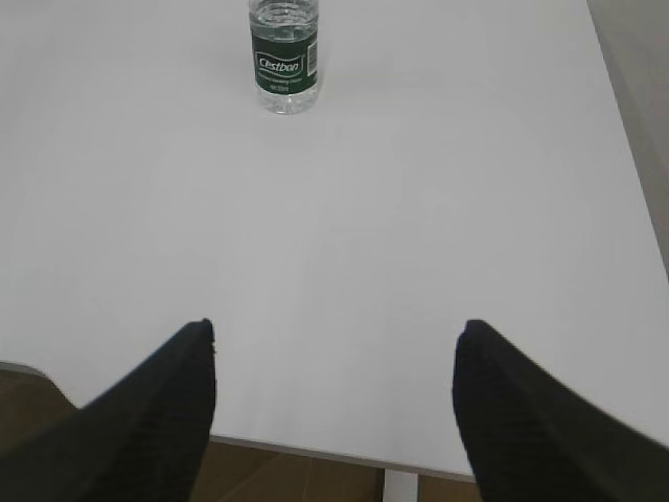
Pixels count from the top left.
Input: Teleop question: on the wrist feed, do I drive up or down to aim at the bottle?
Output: Up
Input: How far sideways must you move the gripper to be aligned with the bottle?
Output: 3.4 centimeters left
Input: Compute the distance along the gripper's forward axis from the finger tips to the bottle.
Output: 36.7 centimeters
